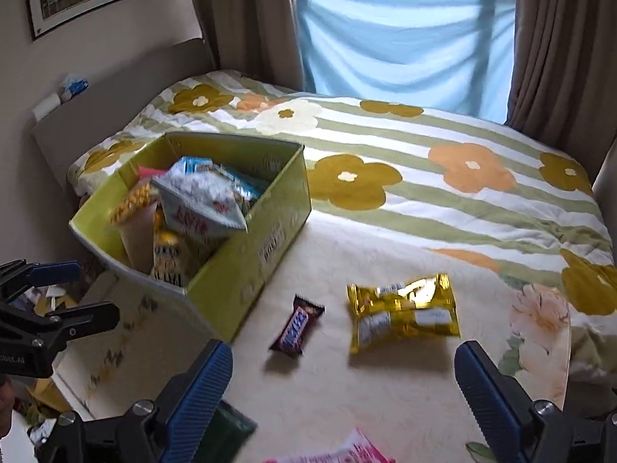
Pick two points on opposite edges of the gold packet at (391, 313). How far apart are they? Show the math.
Physical size ≈ 12.1 cm
Opposite edges: (352, 320), (456, 304)
Apparent size = √((456 − 352)² + (320 − 304)²) = 105 px
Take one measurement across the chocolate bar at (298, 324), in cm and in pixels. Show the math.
Physical size ≈ 7.0 cm
Opposite edges: (285, 354), (310, 301)
Apparent size = √((310 − 285)² + (354 − 301)²) = 59 px
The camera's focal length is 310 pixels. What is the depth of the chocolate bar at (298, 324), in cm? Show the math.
Depth = focal length × physical size ÷ apparent size = 310 × 7.0 ÷ 59 = 36.8 cm
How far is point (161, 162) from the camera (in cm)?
47.2
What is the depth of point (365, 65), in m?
1.325
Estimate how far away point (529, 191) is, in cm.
79.9
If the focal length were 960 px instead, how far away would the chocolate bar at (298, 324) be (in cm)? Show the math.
Depth = focal length × physical size ÷ apparent size = 960 × 7.0 ÷ 59 = 113.9 cm
